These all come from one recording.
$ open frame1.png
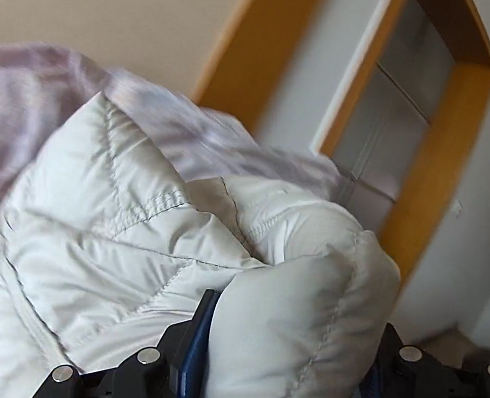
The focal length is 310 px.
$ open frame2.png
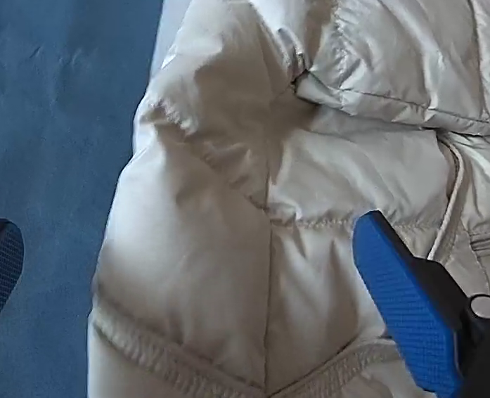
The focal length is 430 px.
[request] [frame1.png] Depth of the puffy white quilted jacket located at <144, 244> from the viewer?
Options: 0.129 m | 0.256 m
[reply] 0.129 m
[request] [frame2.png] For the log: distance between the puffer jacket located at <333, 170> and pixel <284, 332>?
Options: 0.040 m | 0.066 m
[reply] 0.066 m
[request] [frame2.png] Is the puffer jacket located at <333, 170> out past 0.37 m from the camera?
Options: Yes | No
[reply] No
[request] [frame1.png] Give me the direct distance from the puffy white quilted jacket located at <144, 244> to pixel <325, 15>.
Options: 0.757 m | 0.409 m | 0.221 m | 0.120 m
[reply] 0.757 m
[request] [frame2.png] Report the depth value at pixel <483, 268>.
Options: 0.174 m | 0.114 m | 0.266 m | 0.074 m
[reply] 0.174 m
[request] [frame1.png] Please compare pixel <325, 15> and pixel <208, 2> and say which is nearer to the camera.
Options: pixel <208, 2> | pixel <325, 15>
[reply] pixel <208, 2>
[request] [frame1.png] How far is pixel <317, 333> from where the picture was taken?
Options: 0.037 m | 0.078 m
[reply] 0.078 m
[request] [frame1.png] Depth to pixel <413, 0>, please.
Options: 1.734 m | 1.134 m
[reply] 1.134 m
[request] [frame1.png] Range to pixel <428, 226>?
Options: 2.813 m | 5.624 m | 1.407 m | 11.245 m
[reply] 1.407 m
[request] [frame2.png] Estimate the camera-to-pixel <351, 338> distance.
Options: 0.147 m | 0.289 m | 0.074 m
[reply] 0.147 m
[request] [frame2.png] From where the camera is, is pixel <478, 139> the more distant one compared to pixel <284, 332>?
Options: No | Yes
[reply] Yes
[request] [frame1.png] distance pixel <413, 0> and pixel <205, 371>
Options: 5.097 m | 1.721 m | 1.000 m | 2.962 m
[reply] 1.721 m
